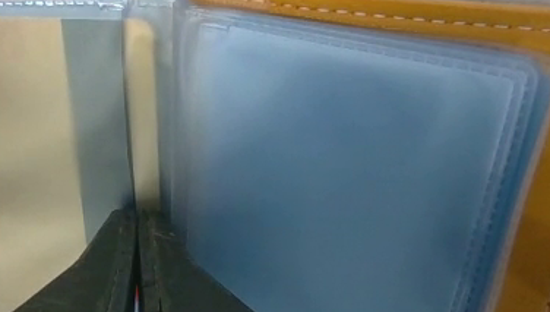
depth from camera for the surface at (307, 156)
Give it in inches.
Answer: 4.8 inches
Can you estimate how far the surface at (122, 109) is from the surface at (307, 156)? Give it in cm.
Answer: 4.1 centimeters
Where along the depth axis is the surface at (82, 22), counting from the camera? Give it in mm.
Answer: 123 millimeters
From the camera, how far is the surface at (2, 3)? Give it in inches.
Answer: 4.8 inches
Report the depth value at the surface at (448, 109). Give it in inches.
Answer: 4.4 inches
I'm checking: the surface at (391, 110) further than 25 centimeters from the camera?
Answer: Nope
